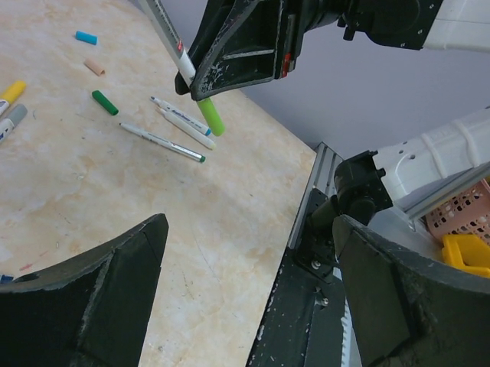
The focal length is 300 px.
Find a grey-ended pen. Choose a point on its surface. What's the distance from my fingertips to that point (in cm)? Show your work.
Where the fingertips would meet: at (250, 222), depth ≈ 14.9 cm
Grey-ended pen: at (138, 131), depth ≈ 42.3 cm
Ahead = object depth − fingertip depth = 42.3 − 14.9 = 27.4 cm
Right of the fingertips ≈ -15.7 cm
Down from the fingertips ≈ -9.3 cm
Distance = √(ahead² + right² + down²) = √(27.4² + (-15.7)² + (-9.3)²) = 32.9 cm
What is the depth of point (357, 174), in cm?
42.3
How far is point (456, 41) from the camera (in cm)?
29.4
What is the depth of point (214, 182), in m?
0.453
